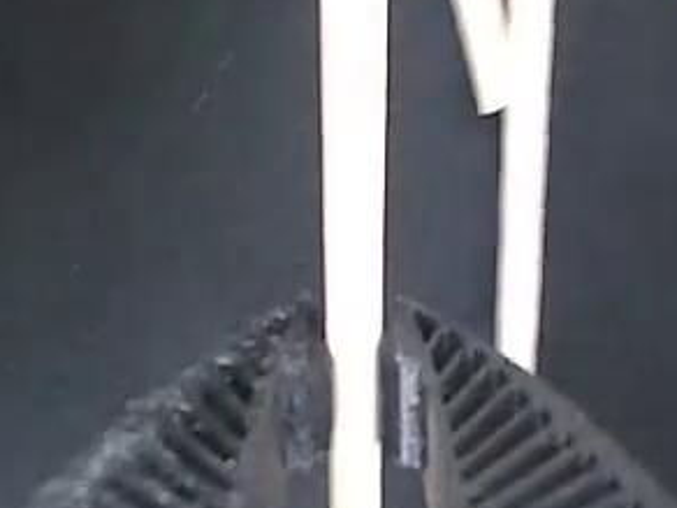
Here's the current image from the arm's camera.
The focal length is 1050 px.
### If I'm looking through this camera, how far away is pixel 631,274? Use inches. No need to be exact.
8

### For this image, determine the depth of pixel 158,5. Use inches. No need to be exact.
7

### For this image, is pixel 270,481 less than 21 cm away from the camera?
Yep.

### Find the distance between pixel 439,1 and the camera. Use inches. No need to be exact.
8

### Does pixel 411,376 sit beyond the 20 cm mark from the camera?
Nope.

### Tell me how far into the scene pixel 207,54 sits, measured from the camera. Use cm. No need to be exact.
19

